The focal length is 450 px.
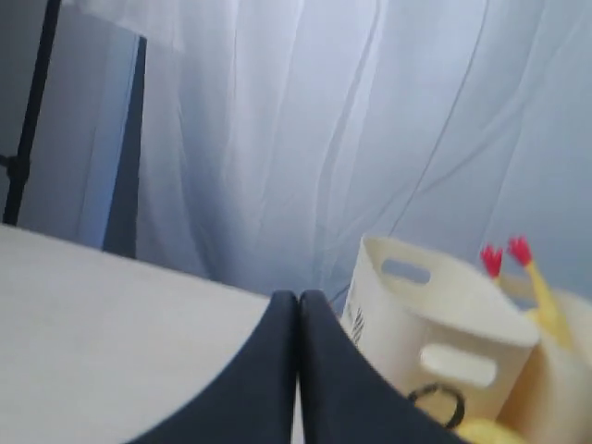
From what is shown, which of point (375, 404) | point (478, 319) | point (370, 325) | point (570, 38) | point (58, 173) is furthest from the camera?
point (58, 173)

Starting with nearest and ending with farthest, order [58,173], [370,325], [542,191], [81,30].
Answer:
[370,325] < [542,191] < [81,30] < [58,173]

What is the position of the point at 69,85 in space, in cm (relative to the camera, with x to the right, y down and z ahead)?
(-49.3, -25.4, 100.7)

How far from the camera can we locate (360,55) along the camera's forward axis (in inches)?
30.07

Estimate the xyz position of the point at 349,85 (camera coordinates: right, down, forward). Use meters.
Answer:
(0.093, -0.197, 0.778)

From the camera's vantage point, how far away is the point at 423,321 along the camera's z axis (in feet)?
1.45

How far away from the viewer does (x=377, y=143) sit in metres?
0.80

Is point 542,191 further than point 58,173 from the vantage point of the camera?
No

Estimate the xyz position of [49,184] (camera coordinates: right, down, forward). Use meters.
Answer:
(-0.571, -0.039, 1.070)

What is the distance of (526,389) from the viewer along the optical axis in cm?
49.7

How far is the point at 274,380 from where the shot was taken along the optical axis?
0.08m

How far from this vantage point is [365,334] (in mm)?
507

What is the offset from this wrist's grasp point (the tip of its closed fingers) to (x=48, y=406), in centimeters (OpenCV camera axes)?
(-21.5, 14.6, 27.9)

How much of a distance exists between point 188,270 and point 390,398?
90.3 cm

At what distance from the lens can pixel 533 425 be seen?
1.588ft

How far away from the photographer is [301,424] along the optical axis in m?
0.46

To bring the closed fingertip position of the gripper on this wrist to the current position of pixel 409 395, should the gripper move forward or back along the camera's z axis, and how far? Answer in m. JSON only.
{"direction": "forward", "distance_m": 0.344}

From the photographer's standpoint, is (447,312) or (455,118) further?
(455,118)

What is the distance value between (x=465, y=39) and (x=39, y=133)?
0.91 meters

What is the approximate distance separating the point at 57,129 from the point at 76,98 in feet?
0.29

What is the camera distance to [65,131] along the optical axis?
1039 millimetres

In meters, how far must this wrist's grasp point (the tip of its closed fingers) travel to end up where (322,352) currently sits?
0.04

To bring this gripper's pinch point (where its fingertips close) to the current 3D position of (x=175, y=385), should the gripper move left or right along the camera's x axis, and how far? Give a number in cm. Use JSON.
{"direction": "left", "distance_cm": 12.4}

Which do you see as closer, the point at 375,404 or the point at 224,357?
the point at 375,404

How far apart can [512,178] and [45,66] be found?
805mm

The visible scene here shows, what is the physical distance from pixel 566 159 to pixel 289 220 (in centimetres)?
48.8

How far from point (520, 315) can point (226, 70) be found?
1.969ft
